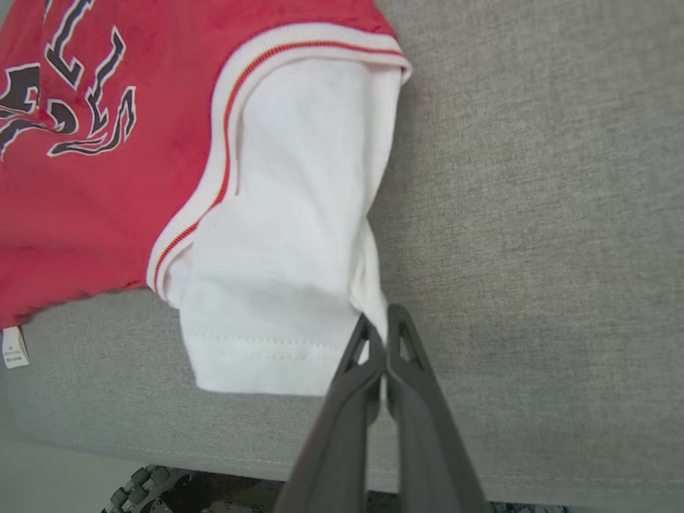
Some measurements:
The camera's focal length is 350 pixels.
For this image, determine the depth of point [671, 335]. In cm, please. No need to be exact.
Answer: 9 centimetres
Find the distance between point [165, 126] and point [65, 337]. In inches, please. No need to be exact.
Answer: 6 inches
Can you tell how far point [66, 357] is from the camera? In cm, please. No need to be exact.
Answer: 23 centimetres
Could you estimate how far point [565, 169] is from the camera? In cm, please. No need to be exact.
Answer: 10 centimetres
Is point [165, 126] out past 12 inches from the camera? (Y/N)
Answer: N
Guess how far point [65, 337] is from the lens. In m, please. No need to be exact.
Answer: 0.23 metres
